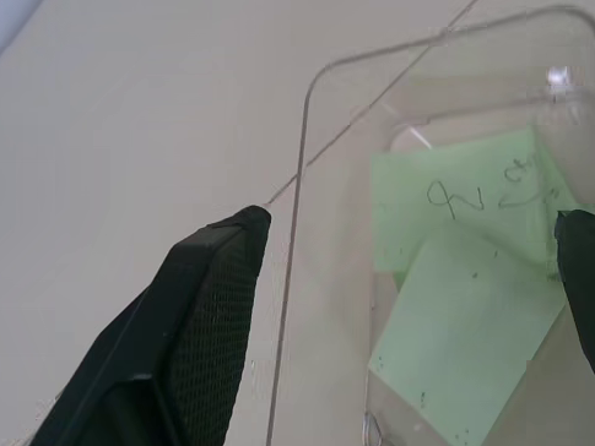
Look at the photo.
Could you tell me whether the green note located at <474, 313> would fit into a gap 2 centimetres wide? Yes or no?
no

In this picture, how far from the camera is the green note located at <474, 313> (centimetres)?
about 16.1 centimetres

